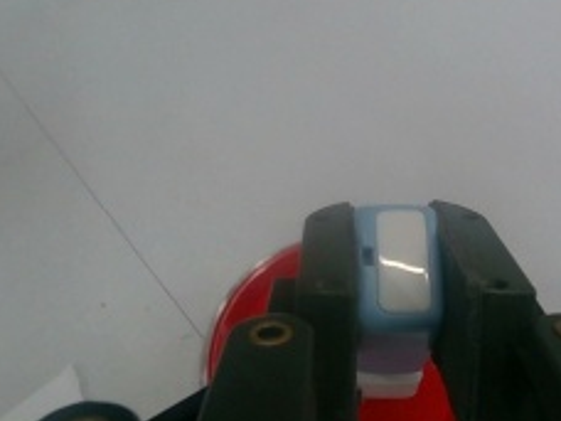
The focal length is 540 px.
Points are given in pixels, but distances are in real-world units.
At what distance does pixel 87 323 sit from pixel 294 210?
3.00 inches

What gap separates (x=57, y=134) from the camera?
22.7 centimetres

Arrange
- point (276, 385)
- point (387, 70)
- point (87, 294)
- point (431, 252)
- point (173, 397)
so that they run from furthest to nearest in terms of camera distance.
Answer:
point (387, 70)
point (87, 294)
point (173, 397)
point (431, 252)
point (276, 385)

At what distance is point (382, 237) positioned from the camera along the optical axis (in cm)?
9.0

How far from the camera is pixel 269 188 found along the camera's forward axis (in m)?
0.198

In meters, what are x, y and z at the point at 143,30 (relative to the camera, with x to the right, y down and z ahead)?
(-0.063, -0.084, 0.260)

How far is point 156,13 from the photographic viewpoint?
26.6cm

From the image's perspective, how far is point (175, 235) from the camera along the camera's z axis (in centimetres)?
19.1

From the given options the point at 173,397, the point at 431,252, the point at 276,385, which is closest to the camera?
the point at 276,385

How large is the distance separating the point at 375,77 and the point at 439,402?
14.0cm

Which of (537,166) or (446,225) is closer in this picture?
(446,225)

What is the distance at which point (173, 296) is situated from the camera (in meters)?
0.177

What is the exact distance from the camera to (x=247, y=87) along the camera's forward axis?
0.230 meters

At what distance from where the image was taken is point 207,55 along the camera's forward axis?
0.245 meters

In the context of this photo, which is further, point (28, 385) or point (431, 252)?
point (28, 385)

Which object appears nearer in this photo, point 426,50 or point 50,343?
point 50,343

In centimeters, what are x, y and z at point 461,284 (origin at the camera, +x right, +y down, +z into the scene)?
(2.7, 1.1, 7.5)

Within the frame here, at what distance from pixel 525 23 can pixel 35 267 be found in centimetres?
22.4

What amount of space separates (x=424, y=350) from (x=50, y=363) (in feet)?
0.412

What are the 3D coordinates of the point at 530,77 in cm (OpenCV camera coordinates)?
(10.5, -5.6, 21.3)

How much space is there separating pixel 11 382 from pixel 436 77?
0.189 meters

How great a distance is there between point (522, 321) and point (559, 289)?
0.104m

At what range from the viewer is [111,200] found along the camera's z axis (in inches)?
8.02
